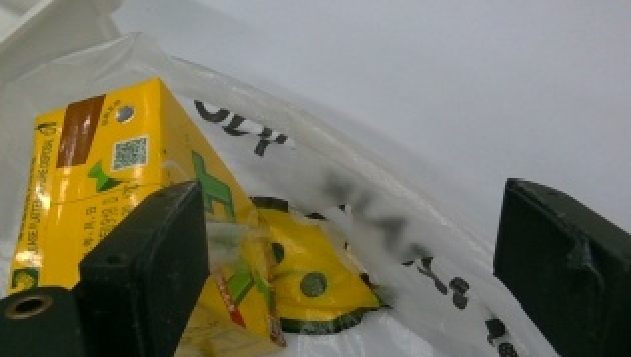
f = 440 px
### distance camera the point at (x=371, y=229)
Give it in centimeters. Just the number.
17.4

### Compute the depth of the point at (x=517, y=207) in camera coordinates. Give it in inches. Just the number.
3.6

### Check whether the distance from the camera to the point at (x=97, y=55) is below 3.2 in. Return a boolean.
false

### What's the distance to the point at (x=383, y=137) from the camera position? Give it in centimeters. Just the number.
23.1

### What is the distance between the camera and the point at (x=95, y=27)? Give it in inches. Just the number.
9.2

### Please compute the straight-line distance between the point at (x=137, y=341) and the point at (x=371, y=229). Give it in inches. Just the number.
4.7

